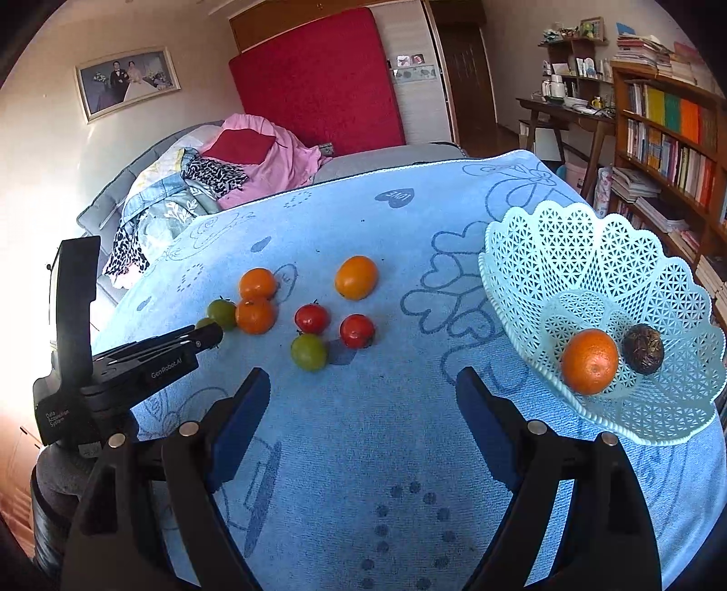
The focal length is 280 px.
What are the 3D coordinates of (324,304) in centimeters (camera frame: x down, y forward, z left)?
(0.6, 26.5, 3.4)

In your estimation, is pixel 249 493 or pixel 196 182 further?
pixel 196 182

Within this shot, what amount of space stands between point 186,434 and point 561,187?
48.3cm

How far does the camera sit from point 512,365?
16.3 cm

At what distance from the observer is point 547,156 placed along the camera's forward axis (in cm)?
198.3

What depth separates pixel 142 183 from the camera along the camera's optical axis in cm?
99.6

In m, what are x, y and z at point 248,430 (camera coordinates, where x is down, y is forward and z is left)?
(0.048, 0.087, 0.040)

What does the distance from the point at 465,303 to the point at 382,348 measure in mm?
77

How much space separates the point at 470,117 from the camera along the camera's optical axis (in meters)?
4.030

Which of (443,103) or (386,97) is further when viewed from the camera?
(443,103)

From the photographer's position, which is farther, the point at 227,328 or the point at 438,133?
the point at 438,133

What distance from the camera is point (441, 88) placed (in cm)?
245.2

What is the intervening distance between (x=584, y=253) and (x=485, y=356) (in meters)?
0.141

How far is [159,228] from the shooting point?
0.886 meters

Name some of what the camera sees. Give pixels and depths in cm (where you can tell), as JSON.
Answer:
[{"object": "framed photograph", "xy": [127, 82]}, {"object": "cluttered wooden desk", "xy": [568, 114]}, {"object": "grey sofa", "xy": [100, 209]}, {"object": "red panel", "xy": [318, 77], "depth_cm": 229.1}]

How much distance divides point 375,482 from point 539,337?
14.4cm

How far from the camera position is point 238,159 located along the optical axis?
147.6 cm

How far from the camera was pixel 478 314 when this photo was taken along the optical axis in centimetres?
20.6
